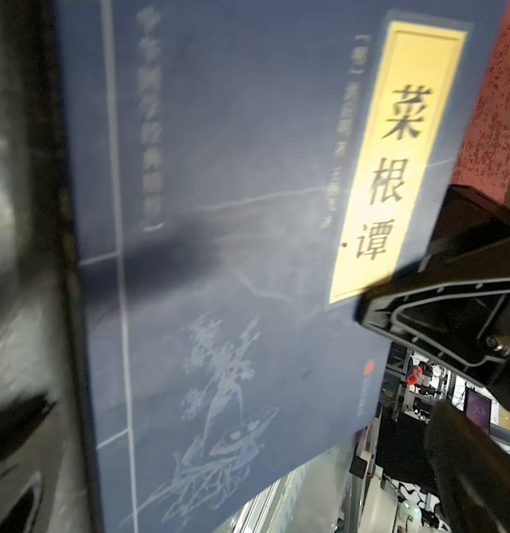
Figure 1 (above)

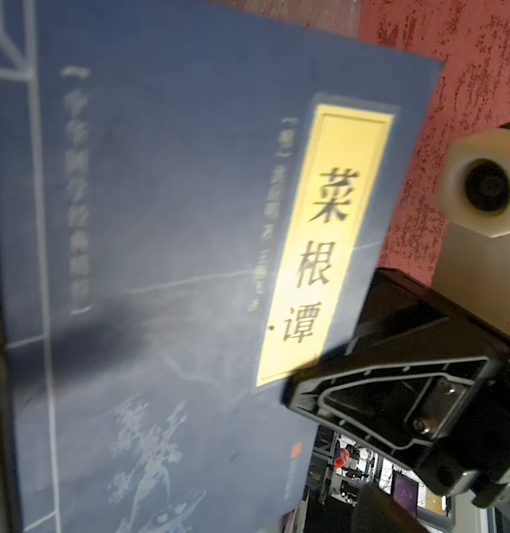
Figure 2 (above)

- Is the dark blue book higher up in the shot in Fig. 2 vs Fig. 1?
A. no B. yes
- A. no
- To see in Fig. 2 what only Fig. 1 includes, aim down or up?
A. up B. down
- B. down
